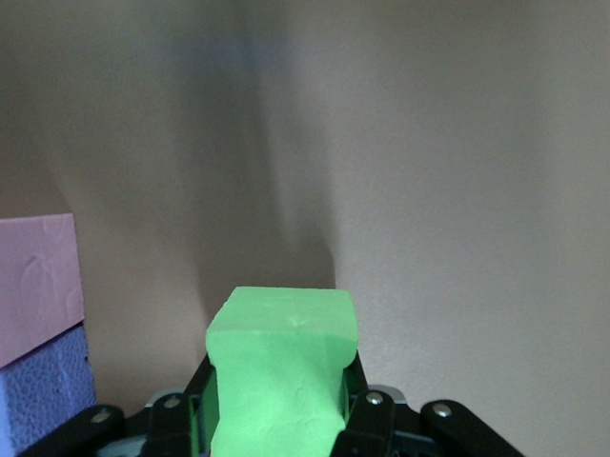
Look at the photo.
> So which is further, the green block @ (279, 371) or the point at (222, 38)?
The point at (222, 38)
> Depth estimate for the point at (221, 161), please.
20.6 cm
> is the camera less than 5.3 cm away from the point at (382, 416)
No
> Which sits closer to the camera, the point at (203, 276) or the point at (208, 363), in this frame?
The point at (208, 363)
> What distance is the point at (477, 301) from the camera at?
21.8 cm
